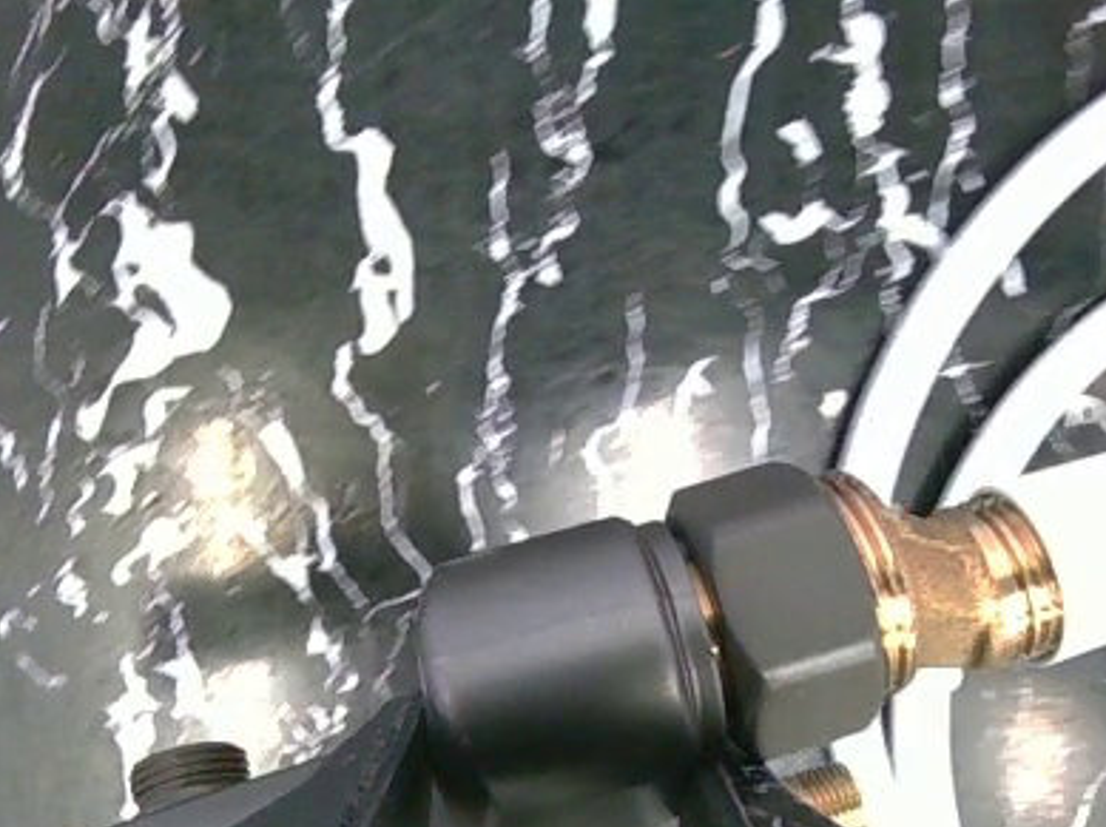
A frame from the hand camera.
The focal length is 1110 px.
Set the gripper width for the grey nut: how wide is it? Tell me briefly. -> The width across the grey nut works out to 1.6 centimetres.
I want to know how far the brass-tipped fitting at (965, 578) is from the camera. Tell me briefly. -> From where the picture was taken, the brass-tipped fitting at (965, 578) is about 11.7 centimetres away.
What's the end-to-end length of the grey nut? Tell me briefly. -> The estimate for the length of the grey nut is 2.9 centimetres.
